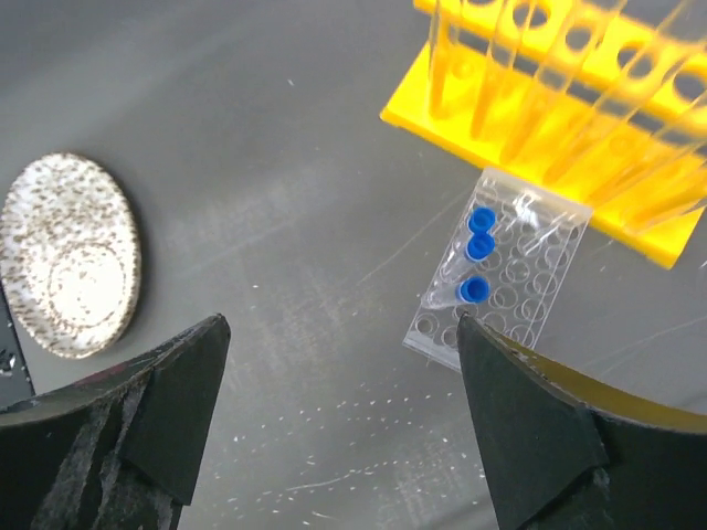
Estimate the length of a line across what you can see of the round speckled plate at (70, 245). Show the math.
Physical span ≈ 16.4 cm
Edges: (70, 154), (70, 357)
Span in the image = 357 − 154 = 203 px
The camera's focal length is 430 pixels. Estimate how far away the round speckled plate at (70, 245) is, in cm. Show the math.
Depth = focal length × physical span ÷ span in the image = 430 × 16.4 ÷ 203 = 34.7 cm
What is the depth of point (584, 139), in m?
0.246
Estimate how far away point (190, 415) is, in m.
0.115
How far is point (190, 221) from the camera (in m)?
0.342
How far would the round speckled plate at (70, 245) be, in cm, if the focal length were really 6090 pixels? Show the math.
Depth = focal length × physical span ÷ span in the image = 6090 × 16.4 ÷ 203 = 492.0 cm
